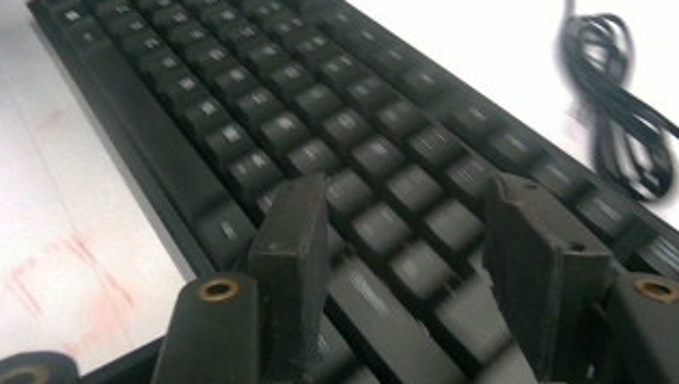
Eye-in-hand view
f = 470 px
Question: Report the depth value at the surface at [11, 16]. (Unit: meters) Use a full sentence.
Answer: The distance between the lens and the surface at [11, 16] is 0.275 m.

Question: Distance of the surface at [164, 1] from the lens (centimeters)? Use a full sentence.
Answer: The distance between the lens and the surface at [164, 1] is 24.0 cm.

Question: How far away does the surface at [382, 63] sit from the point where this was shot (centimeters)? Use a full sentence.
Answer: Seen from the camera, the surface at [382, 63] lies at a depth of 19.7 cm.

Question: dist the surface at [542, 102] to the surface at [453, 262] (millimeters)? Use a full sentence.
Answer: Between the surface at [542, 102] and the surface at [453, 262], the distance is 110 mm.

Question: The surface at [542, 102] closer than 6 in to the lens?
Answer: No

